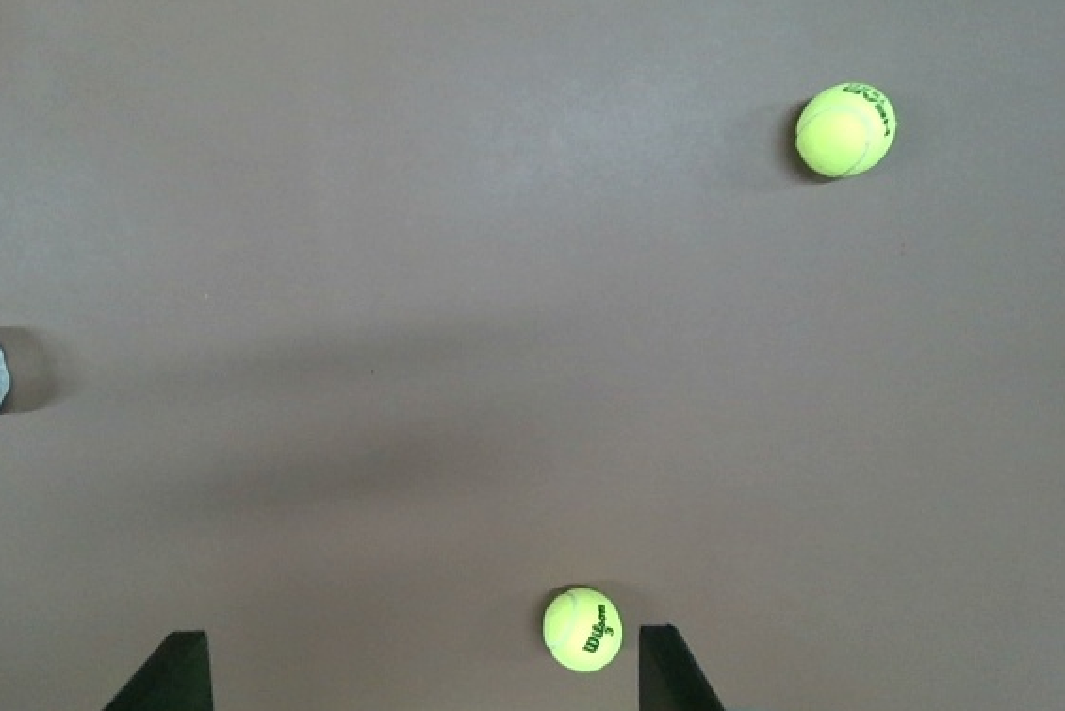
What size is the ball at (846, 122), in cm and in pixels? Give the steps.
True size ≈ 6.4 cm
Endpoints: (846, 83), (846, 176)
Apparent size = 176 - 83 = 93 px
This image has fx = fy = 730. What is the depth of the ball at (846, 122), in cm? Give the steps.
Depth = focal length * true size / apparent size = 730 * 6.4 / 93 = 50.2 cm
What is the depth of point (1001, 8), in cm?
54.5
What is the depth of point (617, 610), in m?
0.666
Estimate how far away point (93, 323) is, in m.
0.625
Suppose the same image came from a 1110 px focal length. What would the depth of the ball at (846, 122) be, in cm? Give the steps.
Depth = focal length * true size / apparent size = 1110 * 6.4 / 93 = 76.4 cm
